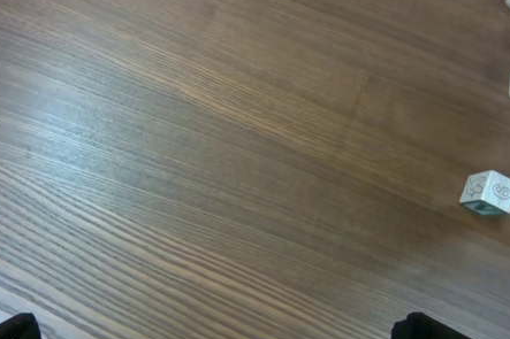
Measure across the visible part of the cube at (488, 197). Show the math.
True size ≈ 3.9 cm
Edges: (482, 214), (498, 173)
Apparent size = √((498 − 482)² + (214 − 173)²) = 44 px
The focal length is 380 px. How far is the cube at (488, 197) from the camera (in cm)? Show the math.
Depth = focal length × true size ÷ apparent size = 380 × 3.9 ÷ 44 = 33.7 cm
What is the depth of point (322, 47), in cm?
36.6
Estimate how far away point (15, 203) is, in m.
0.322
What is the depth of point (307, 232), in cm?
33.9
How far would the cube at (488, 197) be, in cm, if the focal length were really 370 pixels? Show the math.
Depth = focal length × true size ÷ apparent size = 370 × 3.9 ÷ 44 = 32.8 cm
